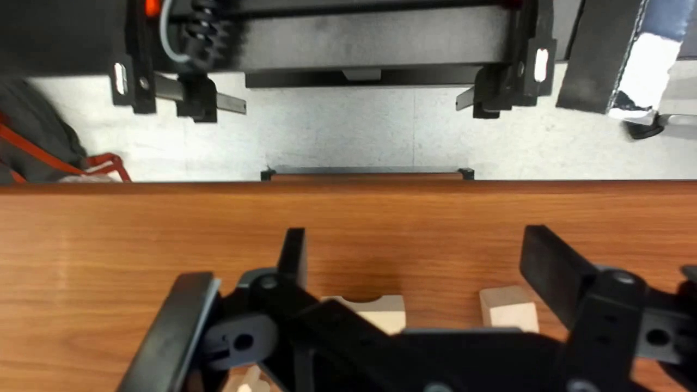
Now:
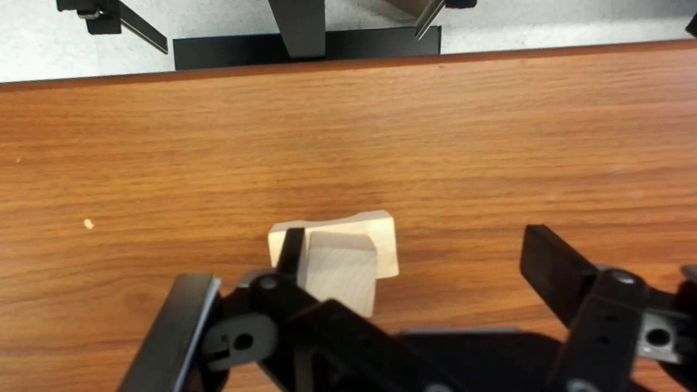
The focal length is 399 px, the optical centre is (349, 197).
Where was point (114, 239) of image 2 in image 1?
hidden
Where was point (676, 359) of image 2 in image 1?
on the gripper
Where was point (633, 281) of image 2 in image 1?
on the gripper
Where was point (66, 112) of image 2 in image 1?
[186, 210]
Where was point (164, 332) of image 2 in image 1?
on the gripper
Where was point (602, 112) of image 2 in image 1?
[583, 238]
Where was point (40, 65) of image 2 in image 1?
hidden
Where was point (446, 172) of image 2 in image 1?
[453, 272]
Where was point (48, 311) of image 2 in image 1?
hidden
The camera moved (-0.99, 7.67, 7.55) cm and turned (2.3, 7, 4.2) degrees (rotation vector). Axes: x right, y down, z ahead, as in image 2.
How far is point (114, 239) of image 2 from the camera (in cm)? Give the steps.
In image 1: hidden, so can't triangulate
Depth by eye ≈ 22.0 cm
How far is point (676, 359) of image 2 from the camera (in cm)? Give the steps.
In image 1: it moves with the camera, so can't triangulate
Depth by eye ≈ 11.3 cm
